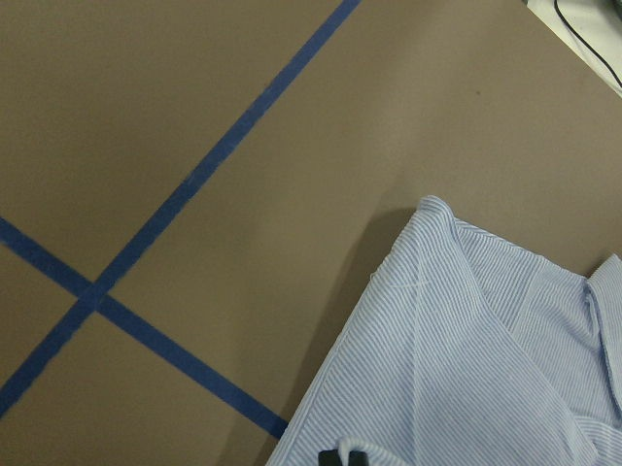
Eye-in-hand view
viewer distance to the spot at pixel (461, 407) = 29 centimeters
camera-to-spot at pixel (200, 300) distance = 25 centimeters
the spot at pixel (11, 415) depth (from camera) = 21 centimeters
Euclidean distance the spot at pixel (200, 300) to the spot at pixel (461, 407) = 18 centimeters
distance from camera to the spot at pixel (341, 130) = 31 centimeters
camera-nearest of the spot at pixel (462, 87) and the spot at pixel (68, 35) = the spot at pixel (68, 35)
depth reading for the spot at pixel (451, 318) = 29 centimeters
